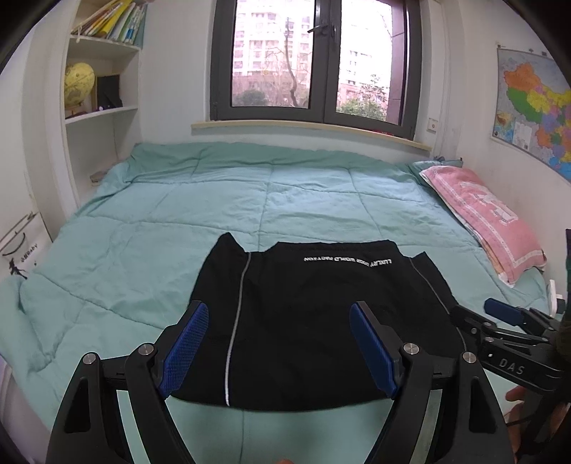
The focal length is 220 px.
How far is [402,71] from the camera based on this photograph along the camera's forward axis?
864mm

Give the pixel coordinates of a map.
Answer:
[535,106]

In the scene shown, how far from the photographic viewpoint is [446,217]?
2.394ft

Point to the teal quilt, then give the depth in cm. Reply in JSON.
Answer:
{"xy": [179, 221], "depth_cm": 56.4}

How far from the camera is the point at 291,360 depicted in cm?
26.9

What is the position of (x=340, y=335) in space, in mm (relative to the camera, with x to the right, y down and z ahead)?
(91, 143, 308)

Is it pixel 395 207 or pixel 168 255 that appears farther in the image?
pixel 395 207

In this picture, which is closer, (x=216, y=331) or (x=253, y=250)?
(x=216, y=331)

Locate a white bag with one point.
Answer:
(21, 250)

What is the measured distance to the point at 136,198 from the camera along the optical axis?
2.105 feet

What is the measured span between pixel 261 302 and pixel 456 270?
1.805 ft

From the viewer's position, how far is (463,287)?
0.411 meters

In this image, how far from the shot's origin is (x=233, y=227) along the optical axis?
56.4cm

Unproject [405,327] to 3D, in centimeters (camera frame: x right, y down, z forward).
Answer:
(21.7, 15.0, 32.0)

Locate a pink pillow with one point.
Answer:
(485, 218)

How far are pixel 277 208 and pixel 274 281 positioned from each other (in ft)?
1.067

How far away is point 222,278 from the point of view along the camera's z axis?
1.225ft

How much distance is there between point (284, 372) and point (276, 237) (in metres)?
0.348

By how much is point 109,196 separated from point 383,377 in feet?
2.952

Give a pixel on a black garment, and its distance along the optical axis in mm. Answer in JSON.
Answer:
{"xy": [314, 321], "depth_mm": 330}

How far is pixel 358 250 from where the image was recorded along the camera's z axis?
474 mm

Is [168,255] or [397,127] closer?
[168,255]
